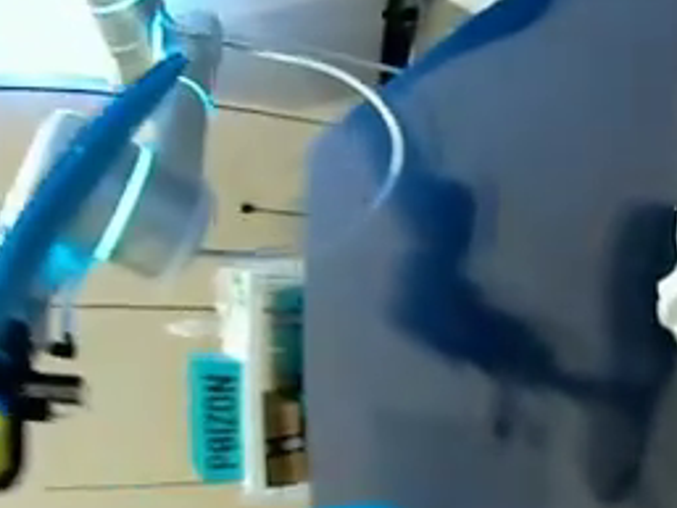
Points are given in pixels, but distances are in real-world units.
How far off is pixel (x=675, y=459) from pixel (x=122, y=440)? Looks like 7.6 feet.
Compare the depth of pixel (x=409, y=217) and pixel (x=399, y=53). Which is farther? Probably pixel (x=399, y=53).
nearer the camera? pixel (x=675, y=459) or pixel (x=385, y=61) Pixel (x=675, y=459) is closest.
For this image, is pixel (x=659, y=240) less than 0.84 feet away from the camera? No.
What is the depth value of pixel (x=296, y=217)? Maybe 7.6 feet.
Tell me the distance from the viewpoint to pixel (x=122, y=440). The depth is 7.2 feet.
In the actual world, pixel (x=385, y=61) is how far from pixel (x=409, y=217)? Approximately 6.6 feet.
